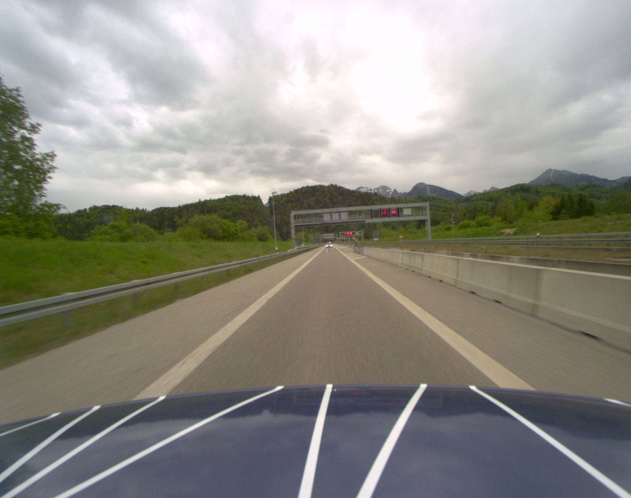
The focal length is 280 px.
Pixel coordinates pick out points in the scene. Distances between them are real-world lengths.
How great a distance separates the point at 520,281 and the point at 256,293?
7.61 meters

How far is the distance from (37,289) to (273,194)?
40617mm

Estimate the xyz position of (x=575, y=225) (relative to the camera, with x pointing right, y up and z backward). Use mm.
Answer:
(29099, 2672, -29568)

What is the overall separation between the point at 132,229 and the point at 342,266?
2069 centimetres

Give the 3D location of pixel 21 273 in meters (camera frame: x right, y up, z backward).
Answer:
(-10.18, -0.83, -10.28)

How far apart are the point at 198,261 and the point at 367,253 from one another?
16.8 meters

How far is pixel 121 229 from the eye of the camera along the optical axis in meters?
25.3

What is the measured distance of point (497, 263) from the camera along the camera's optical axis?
394 inches

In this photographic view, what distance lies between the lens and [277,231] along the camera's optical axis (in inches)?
1932

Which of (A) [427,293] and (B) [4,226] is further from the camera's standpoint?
(B) [4,226]

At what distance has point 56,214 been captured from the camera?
19.8m

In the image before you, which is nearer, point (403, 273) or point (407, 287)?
point (407, 287)

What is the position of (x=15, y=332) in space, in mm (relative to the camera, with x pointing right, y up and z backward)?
(-4710, -1305, -4677)

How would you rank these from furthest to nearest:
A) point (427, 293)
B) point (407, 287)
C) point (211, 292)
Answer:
1. point (211, 292)
2. point (407, 287)
3. point (427, 293)

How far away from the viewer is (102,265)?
13632 millimetres

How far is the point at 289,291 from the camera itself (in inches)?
385

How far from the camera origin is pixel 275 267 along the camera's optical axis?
20249 mm

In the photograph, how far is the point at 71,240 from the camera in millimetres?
14929

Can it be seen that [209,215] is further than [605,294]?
Yes

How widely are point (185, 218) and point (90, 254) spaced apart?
1176 inches

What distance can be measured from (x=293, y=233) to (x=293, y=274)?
1842 inches

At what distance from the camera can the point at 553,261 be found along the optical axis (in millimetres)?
8036

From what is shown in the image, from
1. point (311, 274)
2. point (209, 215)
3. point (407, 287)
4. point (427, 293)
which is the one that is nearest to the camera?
point (427, 293)
